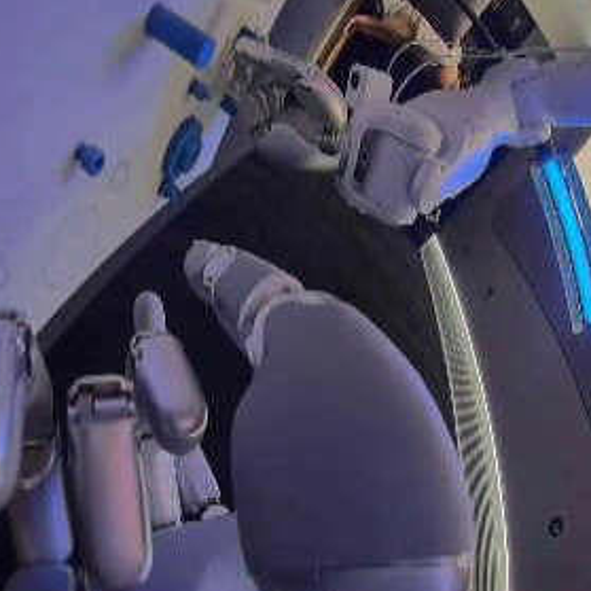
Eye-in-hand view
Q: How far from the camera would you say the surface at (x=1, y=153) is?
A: Approximately 7.2cm.
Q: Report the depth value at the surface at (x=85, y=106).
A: 11.3cm from the camera.
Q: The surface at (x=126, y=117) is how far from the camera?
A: It's roughly 15.9cm from the lens.
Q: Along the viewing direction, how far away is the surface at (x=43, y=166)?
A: About 10.3cm from the camera.
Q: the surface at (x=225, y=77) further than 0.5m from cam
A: No.
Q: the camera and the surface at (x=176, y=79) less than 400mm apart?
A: Yes.
